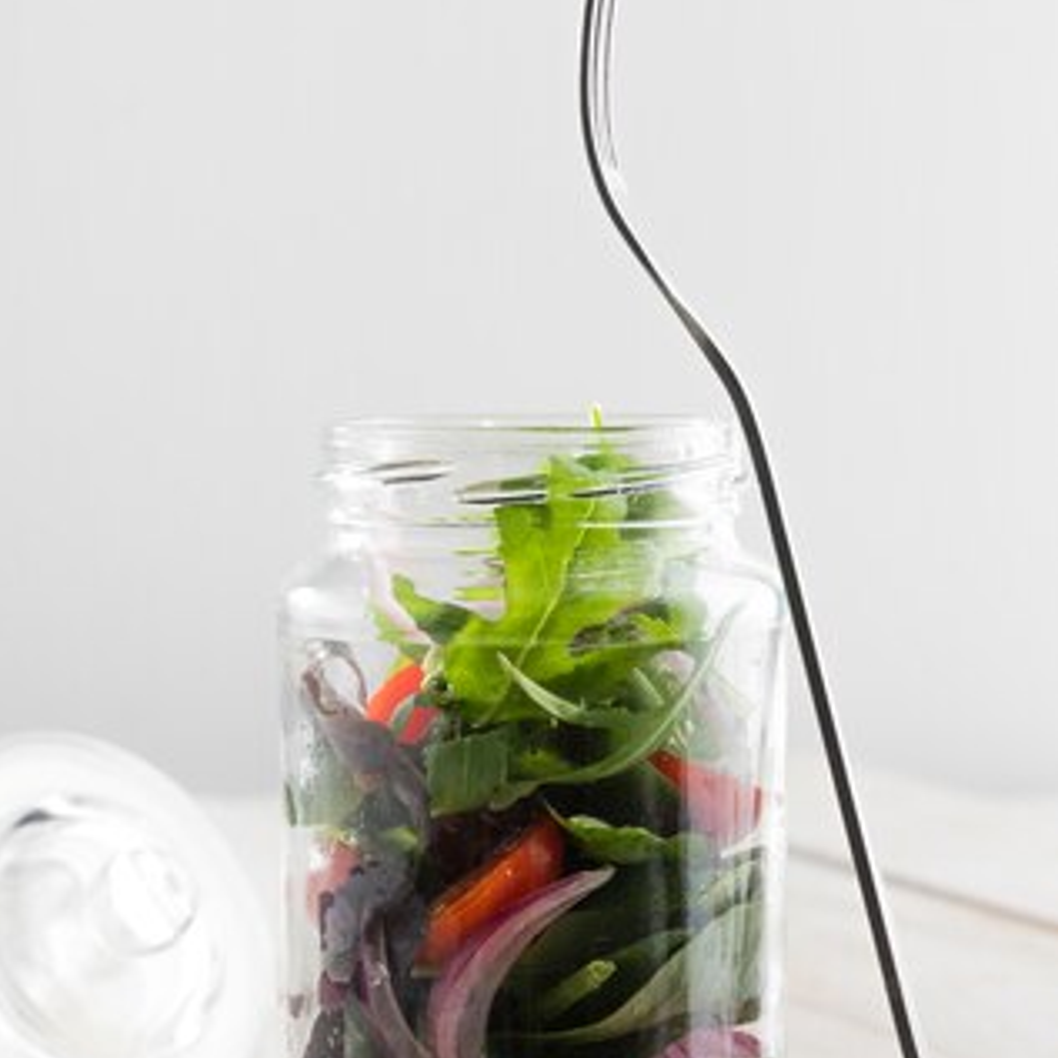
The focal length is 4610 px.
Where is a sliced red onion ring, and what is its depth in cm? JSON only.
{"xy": [485, 979], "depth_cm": 59.5}
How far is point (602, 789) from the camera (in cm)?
59.9
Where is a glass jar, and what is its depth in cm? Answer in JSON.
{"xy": [532, 852], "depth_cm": 59.5}
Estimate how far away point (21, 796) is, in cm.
79.1
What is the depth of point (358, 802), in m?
0.610
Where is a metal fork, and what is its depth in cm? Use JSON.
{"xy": [612, 191], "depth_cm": 61.6}
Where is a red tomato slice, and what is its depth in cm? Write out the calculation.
Position in the image: (492, 892)
Edge pixels: (418, 959), (559, 832)
Apparent size = √((559 − 418)² + (959 − 832)²) = 190 px
Real size ≈ 2.4 cm
Distance from the camera = focal length × real size ÷ apparent size = 4610 × 2.4 ÷ 190 = 58.2 cm
